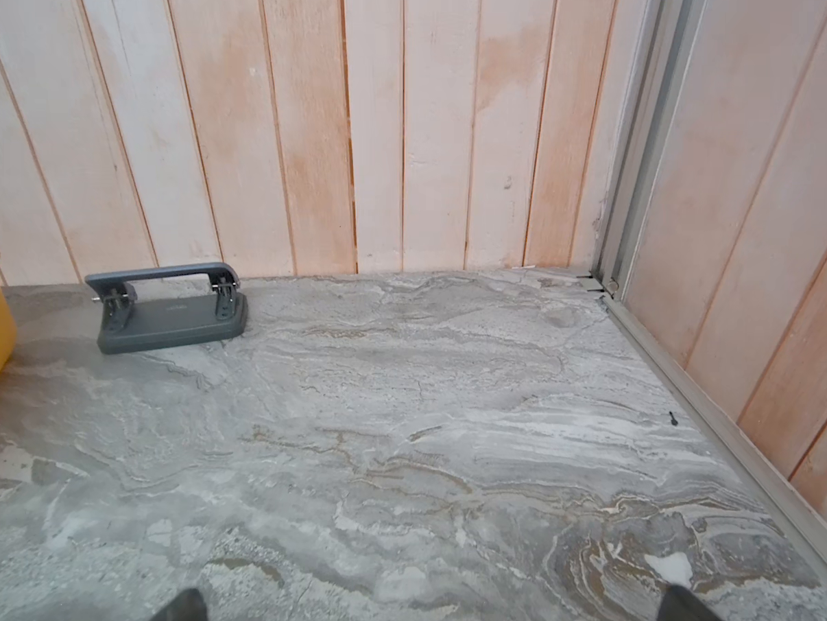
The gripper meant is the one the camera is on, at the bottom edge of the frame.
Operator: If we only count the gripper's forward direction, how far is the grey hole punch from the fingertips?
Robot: Something like 28.6 cm.
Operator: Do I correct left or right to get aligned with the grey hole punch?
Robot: It's left for the grey hole punch.
